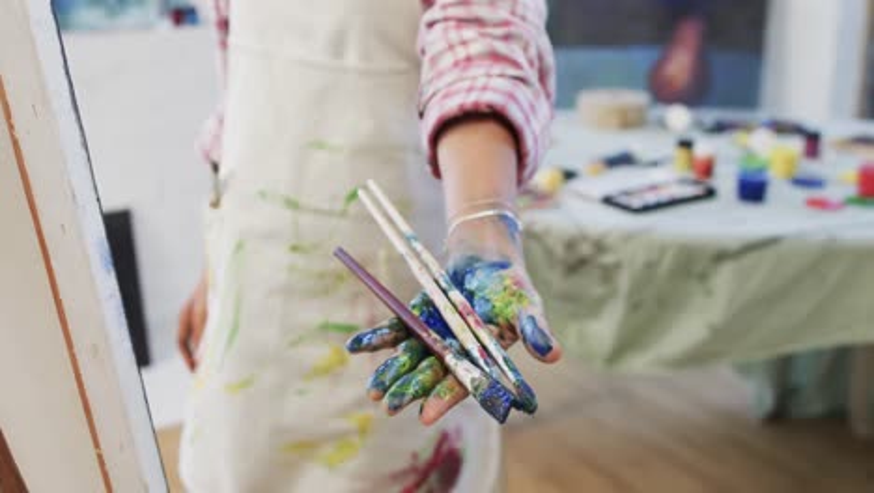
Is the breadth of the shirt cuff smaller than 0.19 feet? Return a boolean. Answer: false
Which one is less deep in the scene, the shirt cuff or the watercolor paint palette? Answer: the shirt cuff
